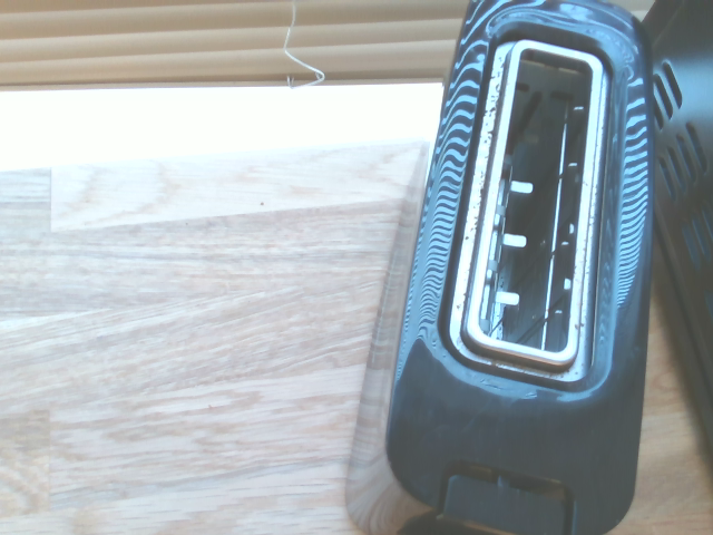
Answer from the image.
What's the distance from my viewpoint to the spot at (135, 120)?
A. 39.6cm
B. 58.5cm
A
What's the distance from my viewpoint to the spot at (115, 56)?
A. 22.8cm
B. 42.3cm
B
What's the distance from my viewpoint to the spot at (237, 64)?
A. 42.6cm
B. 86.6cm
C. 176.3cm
A
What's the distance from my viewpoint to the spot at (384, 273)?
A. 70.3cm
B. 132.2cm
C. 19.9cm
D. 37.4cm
D
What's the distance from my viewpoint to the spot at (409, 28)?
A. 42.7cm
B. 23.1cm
A
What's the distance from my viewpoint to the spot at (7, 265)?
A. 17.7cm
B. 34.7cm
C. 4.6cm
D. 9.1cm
B
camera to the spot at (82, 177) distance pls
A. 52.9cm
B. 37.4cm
B
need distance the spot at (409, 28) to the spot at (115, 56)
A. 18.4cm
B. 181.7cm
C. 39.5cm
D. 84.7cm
A
